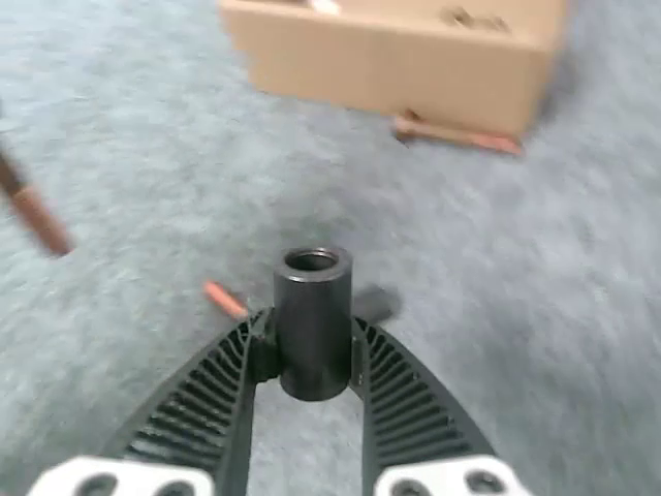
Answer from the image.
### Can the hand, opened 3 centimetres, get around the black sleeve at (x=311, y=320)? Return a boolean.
true

